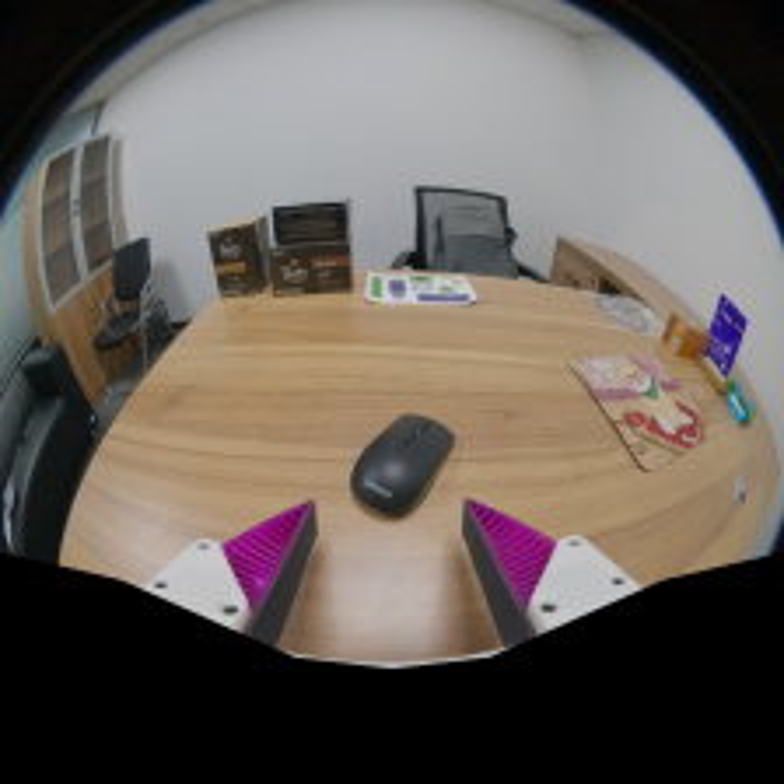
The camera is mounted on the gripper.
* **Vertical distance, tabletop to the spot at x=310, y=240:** 0.100 metres
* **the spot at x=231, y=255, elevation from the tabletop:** 0.088 metres
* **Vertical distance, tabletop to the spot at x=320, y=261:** 0.061 metres
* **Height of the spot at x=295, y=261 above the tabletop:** 0.064 metres
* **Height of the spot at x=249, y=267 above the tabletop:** 0.056 metres
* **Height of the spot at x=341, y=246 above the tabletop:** 0.086 metres
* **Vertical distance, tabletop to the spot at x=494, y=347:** 0.000 metres
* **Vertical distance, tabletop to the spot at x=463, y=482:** 0.000 metres
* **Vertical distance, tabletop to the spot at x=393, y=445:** 0.029 metres
